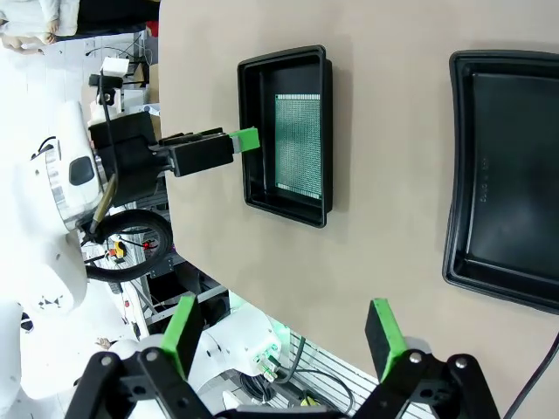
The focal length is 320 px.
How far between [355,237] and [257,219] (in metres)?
0.169

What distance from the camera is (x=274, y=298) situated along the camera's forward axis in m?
0.479

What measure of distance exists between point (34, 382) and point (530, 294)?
3.867m

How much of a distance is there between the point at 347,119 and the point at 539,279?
244mm

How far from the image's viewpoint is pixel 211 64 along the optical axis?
449mm

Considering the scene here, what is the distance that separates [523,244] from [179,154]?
31.4 cm

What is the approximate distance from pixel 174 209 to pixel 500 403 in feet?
2.242

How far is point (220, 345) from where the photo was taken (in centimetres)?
66.2

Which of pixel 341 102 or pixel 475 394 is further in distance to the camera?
pixel 341 102

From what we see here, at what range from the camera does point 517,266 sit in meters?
0.214

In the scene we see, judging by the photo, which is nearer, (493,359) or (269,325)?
(493,359)

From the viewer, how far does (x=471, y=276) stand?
229mm

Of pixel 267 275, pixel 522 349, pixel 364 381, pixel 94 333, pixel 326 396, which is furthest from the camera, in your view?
pixel 94 333

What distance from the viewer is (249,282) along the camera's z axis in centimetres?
51.9

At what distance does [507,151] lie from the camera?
0.201 metres

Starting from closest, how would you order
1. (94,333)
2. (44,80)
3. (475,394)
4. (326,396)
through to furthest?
(475,394), (326,396), (44,80), (94,333)

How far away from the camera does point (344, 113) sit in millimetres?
311

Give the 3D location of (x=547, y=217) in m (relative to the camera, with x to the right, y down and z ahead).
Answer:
(0.216, 0.000, 0.187)

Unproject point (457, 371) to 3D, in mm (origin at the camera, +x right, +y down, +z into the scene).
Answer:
(57, 50, 81)

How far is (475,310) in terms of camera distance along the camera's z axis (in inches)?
9.92

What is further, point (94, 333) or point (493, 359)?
point (94, 333)

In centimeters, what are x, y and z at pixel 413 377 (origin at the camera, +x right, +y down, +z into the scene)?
(4.1, 4.9, 8.1)

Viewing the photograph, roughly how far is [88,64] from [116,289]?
2.198m
